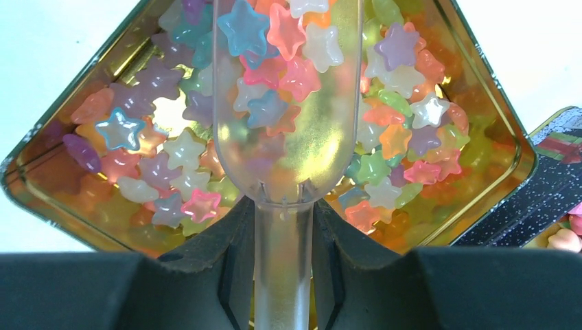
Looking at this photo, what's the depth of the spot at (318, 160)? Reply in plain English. About 11.8 centimeters.
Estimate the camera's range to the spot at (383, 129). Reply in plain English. Depth: 16.5 centimeters.
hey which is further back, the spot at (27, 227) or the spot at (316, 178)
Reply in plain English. The spot at (27, 227) is deeper.
